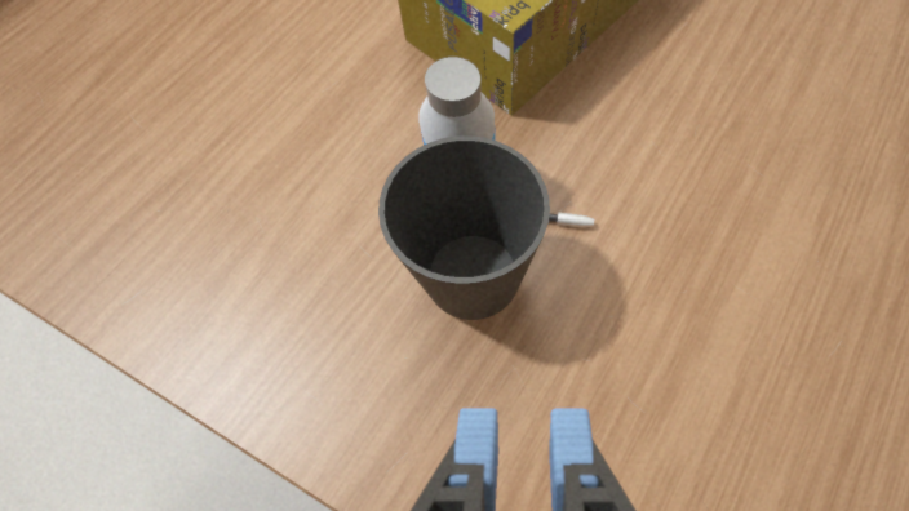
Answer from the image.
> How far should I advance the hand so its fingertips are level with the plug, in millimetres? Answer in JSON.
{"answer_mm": 247}
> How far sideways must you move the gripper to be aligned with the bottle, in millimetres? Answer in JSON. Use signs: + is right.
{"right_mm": -38}
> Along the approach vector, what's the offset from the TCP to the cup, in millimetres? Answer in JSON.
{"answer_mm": 230}
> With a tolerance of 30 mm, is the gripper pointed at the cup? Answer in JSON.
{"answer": false}
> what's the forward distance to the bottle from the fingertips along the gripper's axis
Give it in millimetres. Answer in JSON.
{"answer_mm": 208}
